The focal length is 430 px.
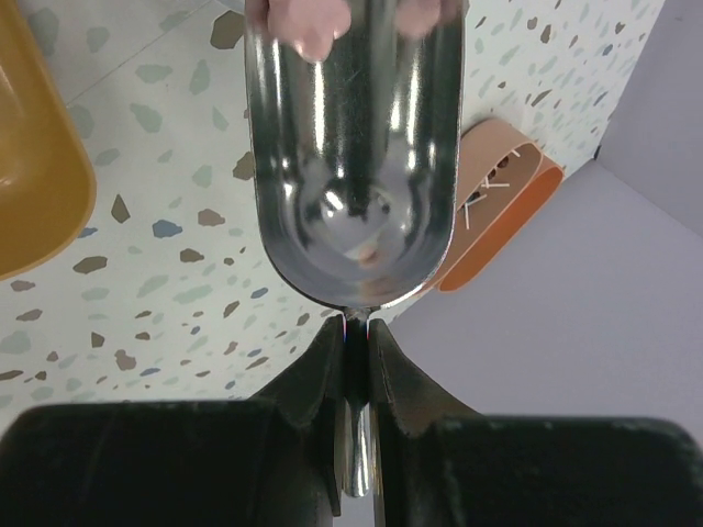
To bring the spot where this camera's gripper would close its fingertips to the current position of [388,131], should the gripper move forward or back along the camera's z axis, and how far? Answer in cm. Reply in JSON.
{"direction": "back", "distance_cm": 2.0}

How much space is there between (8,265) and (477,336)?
0.586 meters

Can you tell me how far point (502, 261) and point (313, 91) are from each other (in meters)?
0.603

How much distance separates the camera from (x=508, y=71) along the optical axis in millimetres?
342

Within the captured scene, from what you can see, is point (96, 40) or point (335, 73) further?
point (96, 40)

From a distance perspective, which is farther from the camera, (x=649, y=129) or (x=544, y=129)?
(x=649, y=129)

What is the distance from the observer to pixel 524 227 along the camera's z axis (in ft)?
2.271

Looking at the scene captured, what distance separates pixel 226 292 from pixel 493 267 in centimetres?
47.1

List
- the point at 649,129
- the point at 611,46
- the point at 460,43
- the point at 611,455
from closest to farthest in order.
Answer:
the point at 611,455 → the point at 460,43 → the point at 611,46 → the point at 649,129

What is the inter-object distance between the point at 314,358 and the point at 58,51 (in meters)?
0.148

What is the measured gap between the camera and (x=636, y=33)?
43.5 cm

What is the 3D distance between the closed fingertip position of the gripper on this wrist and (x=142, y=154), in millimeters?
135

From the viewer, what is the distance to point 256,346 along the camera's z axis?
42.1cm

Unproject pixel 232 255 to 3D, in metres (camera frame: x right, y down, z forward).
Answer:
(-0.088, -0.010, 0.296)

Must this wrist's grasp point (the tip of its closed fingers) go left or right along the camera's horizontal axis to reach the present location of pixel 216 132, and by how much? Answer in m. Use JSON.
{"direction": "left", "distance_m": 0.071}

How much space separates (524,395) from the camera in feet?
1.981

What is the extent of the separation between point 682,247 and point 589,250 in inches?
5.10

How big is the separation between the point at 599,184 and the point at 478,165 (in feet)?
1.481

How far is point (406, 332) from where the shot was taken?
667 mm

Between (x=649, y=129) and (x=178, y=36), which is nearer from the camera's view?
(x=178, y=36)

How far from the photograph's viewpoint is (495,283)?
668mm

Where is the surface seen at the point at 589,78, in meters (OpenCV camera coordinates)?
(0.237, -0.199, 0.443)

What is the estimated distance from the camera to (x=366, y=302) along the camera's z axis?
0.136 metres

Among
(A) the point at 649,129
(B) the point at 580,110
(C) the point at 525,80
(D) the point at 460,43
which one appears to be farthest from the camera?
(A) the point at 649,129

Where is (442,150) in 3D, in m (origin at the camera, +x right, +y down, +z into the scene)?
(0.025, -0.036, 0.130)

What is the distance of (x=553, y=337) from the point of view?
62.5 centimetres

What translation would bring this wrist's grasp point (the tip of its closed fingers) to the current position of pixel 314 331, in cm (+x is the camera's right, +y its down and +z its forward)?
(-4.9, 5.0, 33.4)
